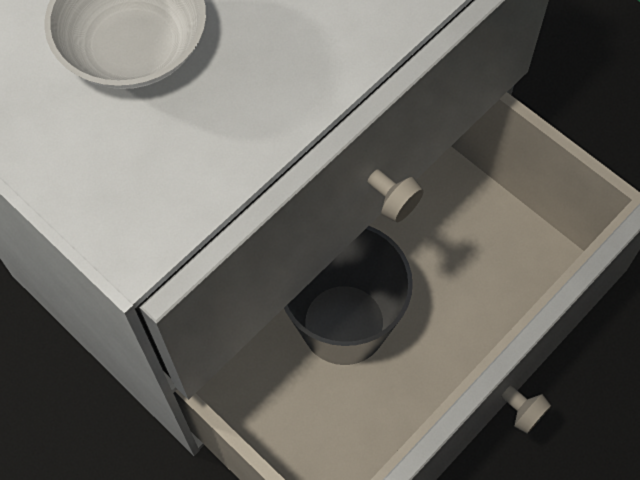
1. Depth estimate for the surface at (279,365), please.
Measured from the camera, the surface at (279,365) is 79.2 cm away.
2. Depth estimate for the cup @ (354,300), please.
Measured from the camera, the cup @ (354,300) is 80.8 cm away.
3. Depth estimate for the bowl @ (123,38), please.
Measured from the camera, the bowl @ (123,38) is 57.6 cm away.
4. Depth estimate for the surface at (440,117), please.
Measured from the camera, the surface at (440,117) is 65.1 cm away.
